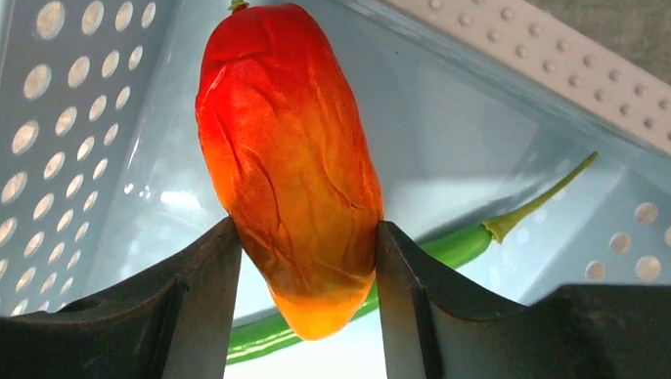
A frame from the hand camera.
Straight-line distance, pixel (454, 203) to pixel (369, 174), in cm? I get 6.3 cm.
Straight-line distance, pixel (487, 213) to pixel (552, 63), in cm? I get 11.3 cm.
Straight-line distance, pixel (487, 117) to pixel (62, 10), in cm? I get 14.3 cm.
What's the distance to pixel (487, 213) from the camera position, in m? Looks like 0.185 m.
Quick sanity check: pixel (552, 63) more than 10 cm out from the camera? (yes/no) no
